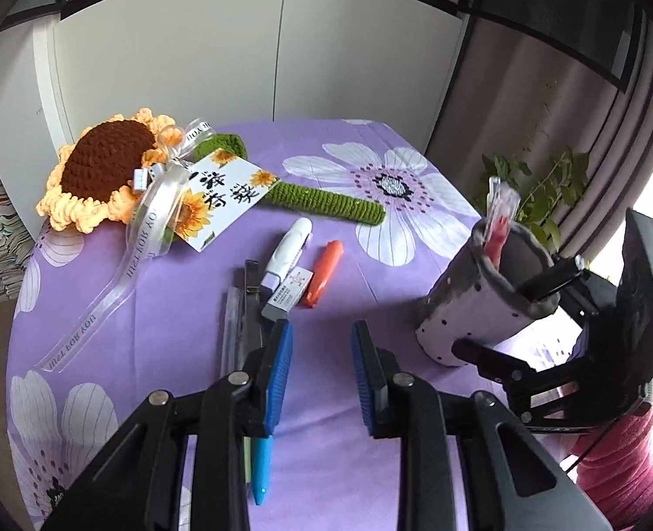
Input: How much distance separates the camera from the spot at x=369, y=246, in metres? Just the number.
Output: 0.251
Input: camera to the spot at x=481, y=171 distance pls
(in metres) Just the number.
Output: 0.700
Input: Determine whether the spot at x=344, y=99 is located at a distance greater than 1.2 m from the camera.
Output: No
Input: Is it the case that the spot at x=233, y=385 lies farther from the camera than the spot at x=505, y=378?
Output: No
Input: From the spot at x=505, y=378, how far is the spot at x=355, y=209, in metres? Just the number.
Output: 0.195
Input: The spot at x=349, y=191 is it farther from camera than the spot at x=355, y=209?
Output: Yes
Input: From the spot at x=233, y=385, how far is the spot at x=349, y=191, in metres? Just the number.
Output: 0.260
